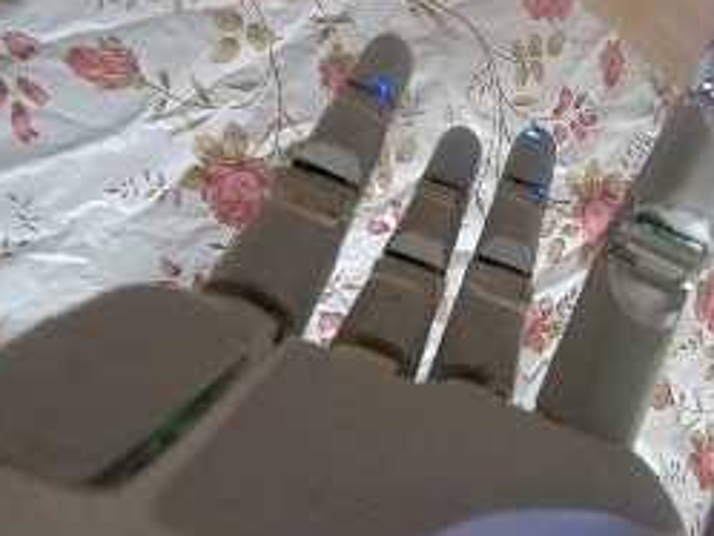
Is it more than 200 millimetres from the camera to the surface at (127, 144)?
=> Yep
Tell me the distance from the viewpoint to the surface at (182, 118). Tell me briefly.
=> Close to 530 millimetres.
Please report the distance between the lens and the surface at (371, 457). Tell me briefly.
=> About 69 millimetres.
